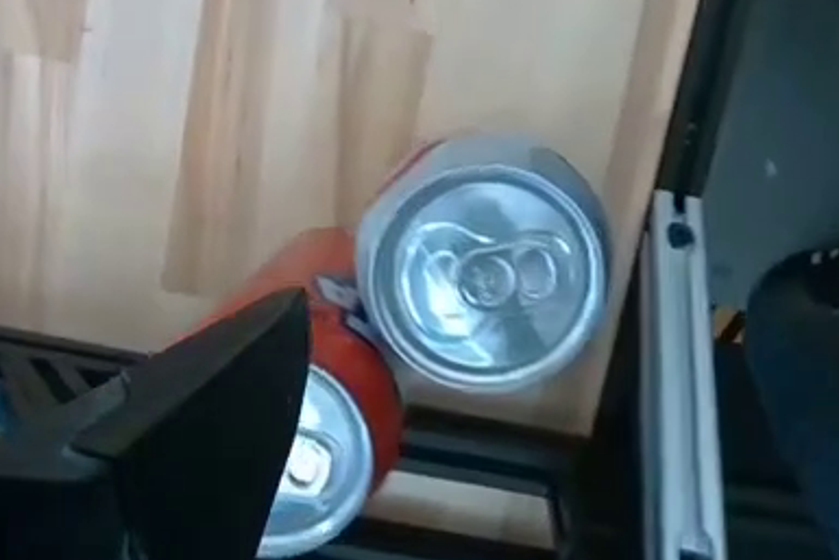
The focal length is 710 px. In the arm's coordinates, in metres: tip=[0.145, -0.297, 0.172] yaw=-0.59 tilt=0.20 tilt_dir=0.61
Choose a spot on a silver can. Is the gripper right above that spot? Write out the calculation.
Silver can: at (484, 264)
Spot straight below the gripper: (496, 242)
Offset right in the picture ~ -0.002 m
Offset up in the picture ~ -0.005 m
Picture right, in the arm's axes = (cos(yaw), sin(yaw)) = (cos(-0.59), sin(-0.59)) = (0.831, -0.556)
Picture up, in the arm's axes = (-sin(yaw), cos(yaw)) = (0.556, 0.831)
Move = offset right * picture right + offset up * picture up = -0.002 * (0.831, -0.556) + (-0.005) * (0.556, 0.831) = (-0.004, -0.003) m
New position = tip + move = (0.145, -0.297) + (-0.004, -0.003) = (0.141, -0.300) m
Length of the move = sqrt((-0.004)**2 + (-0.003)**2) = 0.005 m
Lined up (within 0.02 m)? 0.005 < 0.02, so yes
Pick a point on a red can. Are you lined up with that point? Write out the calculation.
Red can: at (343, 458)
Spot straight below the gripper: (496, 242)
Offset right in the picture ~ -0.037 m
Offset up in the picture ~ -0.053 m
Picture right, in the arm's axes = (cos(yaw), sin(yaw)) = (cos(-0.59), sin(-0.59)) = (0.831, -0.556)
Picture up, in the arm's axes = (-sin(yaw), cos(yaw)) = (0.556, 0.831)
Move = offset right * picture right + offset up * picture up = -0.037 * (0.831, -0.556) + (-0.053) * (0.556, 0.831) = (-0.060, -0.023) m
New position = tip + move = (0.145, -0.297) + (-0.060, -0.023) = (0.085, -0.320) m
Length of the move = sqrt((-0.060)**2 + (-0.023)**2) = 0.064 m
Lined up (within 0.02 m)? 0.064 >= 0.02, so no
